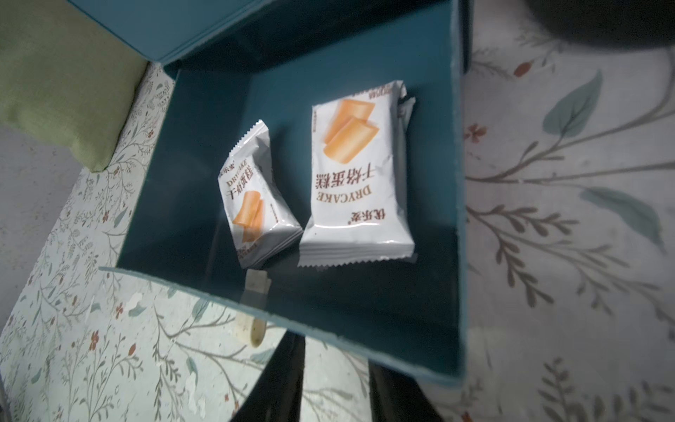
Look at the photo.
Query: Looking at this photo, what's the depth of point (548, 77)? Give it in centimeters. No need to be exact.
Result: The depth is 11 centimeters.
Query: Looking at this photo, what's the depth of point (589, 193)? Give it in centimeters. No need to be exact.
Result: The depth is 10 centimeters.
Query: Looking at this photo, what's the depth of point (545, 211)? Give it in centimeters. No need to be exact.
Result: The depth is 10 centimeters.
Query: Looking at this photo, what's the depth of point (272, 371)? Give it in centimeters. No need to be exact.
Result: The depth is 7 centimeters.
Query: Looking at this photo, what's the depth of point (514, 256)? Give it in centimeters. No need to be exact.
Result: The depth is 10 centimeters.
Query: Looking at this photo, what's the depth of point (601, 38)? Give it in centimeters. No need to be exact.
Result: The depth is 11 centimeters.
